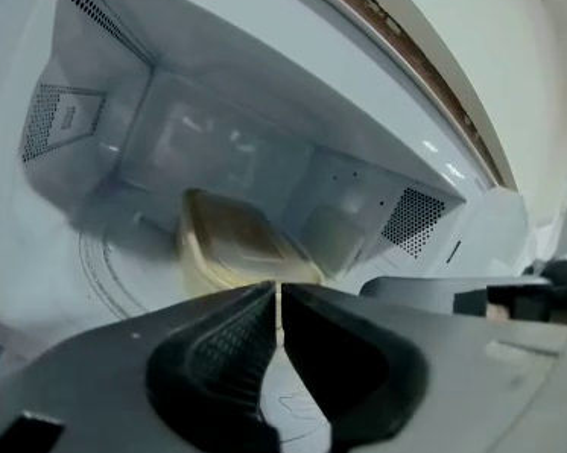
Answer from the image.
* **the spot at (148, 50) camera depth:** 15.6 centimetres
* **the spot at (300, 152)–the spot at (253, 17) distance:** 31.7 centimetres
* **estimated depth of the turntable at (108, 265):** 15.6 centimetres
